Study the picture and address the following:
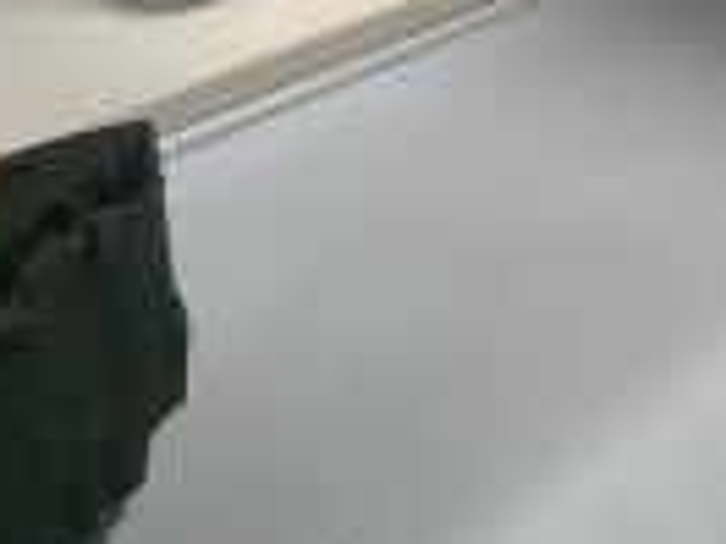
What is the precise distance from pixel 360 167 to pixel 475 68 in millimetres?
38

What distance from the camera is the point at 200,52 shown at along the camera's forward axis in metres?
0.21

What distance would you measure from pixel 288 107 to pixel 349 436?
2.69 inches

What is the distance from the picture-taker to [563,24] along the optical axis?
0.831ft

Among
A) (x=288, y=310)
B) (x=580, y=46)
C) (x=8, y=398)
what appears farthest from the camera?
(x=580, y=46)

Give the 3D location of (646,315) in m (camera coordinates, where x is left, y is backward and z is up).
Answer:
(-0.050, -0.207, -0.008)

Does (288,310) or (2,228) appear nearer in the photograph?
(2,228)

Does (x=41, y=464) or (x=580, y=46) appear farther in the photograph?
(x=580, y=46)

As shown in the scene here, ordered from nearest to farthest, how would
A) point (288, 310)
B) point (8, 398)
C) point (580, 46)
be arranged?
point (8, 398), point (288, 310), point (580, 46)

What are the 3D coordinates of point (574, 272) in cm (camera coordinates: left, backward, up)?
(-3.8, -21.1, 0.0)

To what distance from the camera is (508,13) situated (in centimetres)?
25.2

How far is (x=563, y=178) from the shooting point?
225 mm

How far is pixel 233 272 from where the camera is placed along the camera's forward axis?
0.664 ft

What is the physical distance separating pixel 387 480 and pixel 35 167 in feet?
0.35

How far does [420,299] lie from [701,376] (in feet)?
0.16

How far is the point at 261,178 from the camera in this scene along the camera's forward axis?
0.708 feet

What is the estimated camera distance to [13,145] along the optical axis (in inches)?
7.79

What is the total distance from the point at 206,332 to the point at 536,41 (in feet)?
0.32

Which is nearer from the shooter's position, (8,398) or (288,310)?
(8,398)

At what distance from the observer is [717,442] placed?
7.59 inches

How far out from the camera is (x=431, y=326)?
0.657ft

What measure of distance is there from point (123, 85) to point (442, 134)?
0.187ft

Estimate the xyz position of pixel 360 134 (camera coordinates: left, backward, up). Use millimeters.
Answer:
(0, -225, 25)
